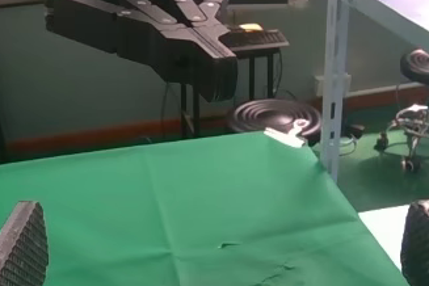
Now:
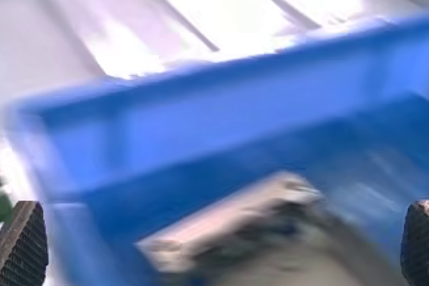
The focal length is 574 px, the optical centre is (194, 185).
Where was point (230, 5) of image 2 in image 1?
out of view
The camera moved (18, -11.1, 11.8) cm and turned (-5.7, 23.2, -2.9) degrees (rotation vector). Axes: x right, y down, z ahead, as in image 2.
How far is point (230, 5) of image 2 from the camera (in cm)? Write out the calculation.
Match in image 1: out of view, so can't triangulate
Estimated depth ≈ 60.6 cm
